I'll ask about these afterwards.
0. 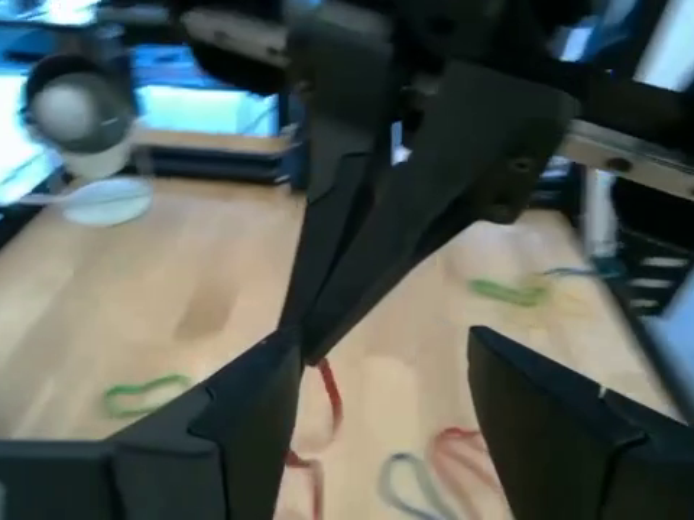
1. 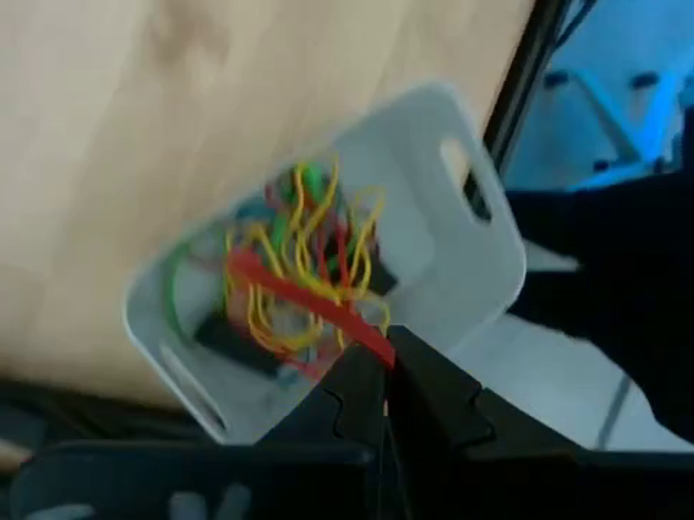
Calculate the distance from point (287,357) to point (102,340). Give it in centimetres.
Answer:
10.9
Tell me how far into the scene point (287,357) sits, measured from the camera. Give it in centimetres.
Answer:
29.2
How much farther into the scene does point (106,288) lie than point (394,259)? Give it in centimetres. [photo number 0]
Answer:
37.9
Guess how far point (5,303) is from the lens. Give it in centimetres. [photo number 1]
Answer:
23.7
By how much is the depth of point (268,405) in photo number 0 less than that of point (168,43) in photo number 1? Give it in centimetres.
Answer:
17.4
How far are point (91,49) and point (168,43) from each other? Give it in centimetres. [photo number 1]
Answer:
3.9
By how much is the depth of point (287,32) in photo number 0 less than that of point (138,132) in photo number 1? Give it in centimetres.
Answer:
11.7
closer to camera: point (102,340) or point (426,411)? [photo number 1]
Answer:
point (426,411)
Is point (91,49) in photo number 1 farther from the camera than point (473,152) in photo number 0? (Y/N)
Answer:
Y
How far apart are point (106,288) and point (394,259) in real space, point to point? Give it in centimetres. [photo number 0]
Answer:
46.7
